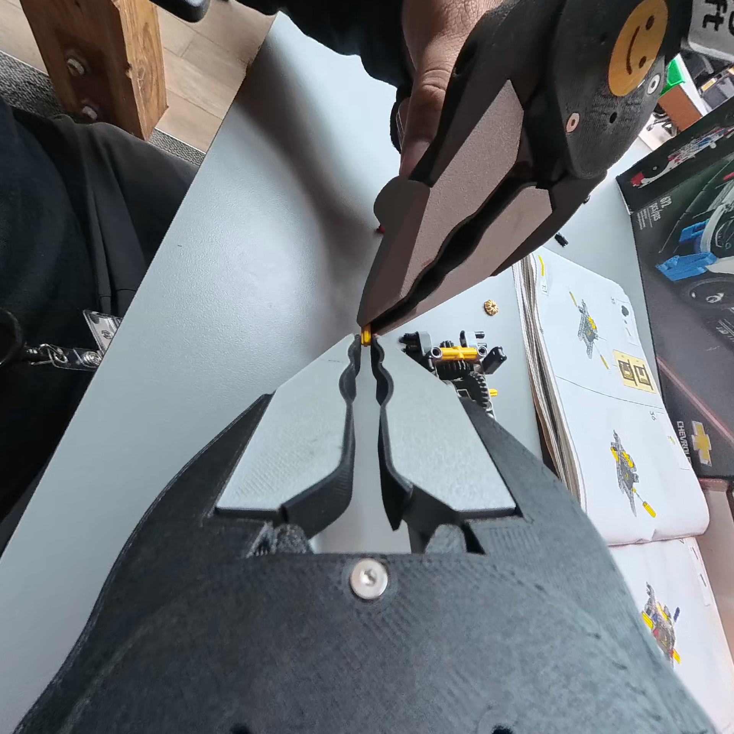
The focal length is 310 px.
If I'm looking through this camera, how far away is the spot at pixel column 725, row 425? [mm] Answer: 293 mm
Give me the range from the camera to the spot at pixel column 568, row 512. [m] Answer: 0.064 m
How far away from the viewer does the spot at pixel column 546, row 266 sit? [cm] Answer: 29.9 cm
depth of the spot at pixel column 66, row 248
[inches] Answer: 6.8 in
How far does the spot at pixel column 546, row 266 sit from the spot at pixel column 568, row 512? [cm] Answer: 29.9 cm
